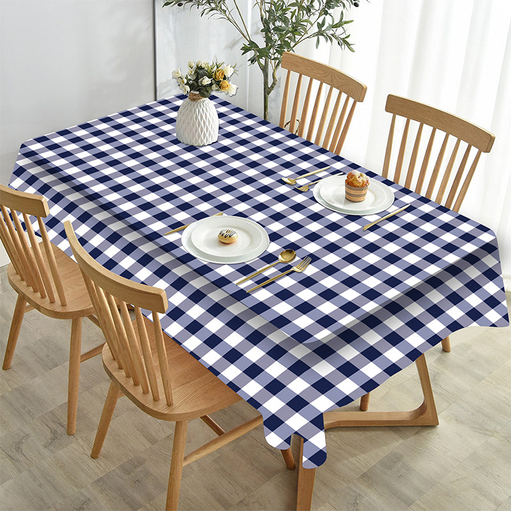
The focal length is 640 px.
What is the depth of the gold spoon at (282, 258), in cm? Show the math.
Edges: (234, 282), (295, 252)
Real size across the line of sight ≈ 18.9 cm
Size in the image = √((295 - 234)² + (282 - 252)²) = 68 px
Distance = focal length × real size / size in the image = 640 × 18.9 / 68 = 177.9 cm
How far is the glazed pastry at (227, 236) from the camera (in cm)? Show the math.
Edges: (217, 236), (238, 236)
Real size across the line of sight ≈ 5.8 cm
Size in the image = 238 - 217 = 21 px
Distance = focal length × real size / size in the image = 640 × 5.8 / 21 = 176.8 cm
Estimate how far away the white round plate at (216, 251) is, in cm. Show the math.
Edges: (181, 239), (269, 239)
Real size across the line of sight ≈ 25.2 cm
Size in the image = 269 - 181 = 88 px
Distance = focal length × real size / size in the image = 640 × 25.2 / 88 = 183.3 cm
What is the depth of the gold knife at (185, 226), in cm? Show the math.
Edges: (164, 234), (223, 212)
Real size across the line of sight ≈ 18.2 cm
Size in the image = √((223 - 164)² + (234 - 212)²) = 63 px
Distance = focal length × real size / size in the image = 640 × 18.2 / 63 = 184.9 cm
